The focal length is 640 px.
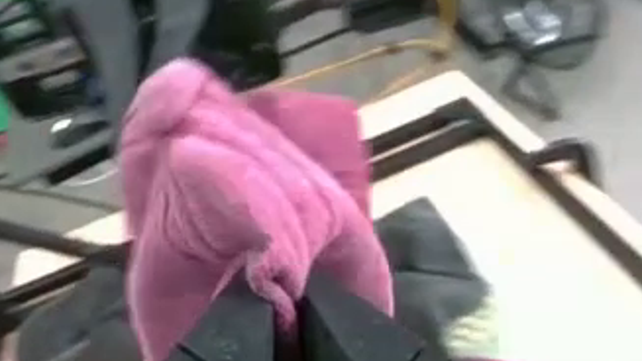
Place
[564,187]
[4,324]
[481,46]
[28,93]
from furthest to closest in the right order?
1. [481,46]
2. [4,324]
3. [564,187]
4. [28,93]

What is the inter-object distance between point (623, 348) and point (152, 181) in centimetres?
59.7

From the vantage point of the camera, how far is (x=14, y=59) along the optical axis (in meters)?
0.252

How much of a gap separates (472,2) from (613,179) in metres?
1.296

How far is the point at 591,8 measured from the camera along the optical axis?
2.303 metres

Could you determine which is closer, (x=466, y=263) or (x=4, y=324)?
(x=466, y=263)

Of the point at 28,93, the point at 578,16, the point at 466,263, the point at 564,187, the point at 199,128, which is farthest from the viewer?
the point at 578,16

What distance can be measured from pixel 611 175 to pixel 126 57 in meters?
1.945

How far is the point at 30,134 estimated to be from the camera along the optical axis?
1.210 metres

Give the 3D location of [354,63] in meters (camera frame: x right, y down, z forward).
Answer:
(0.135, -0.521, 2.880)

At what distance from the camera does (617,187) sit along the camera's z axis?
6.224 ft

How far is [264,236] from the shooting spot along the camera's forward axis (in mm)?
96

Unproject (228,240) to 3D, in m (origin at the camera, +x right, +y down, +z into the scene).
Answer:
(-0.015, 0.009, 0.098)

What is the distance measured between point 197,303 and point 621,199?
1.939 meters

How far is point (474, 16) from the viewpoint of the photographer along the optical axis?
2.841 metres

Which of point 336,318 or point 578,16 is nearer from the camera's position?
point 336,318

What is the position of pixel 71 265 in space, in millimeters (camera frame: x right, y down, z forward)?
(-370, 126, 900)

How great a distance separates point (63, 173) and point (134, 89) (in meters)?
0.984

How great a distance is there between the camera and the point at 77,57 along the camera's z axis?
0.832ft

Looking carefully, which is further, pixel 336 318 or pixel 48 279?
pixel 48 279

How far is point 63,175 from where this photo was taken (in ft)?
3.592

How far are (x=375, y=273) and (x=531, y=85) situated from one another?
241.6cm

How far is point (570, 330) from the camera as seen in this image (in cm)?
63.4
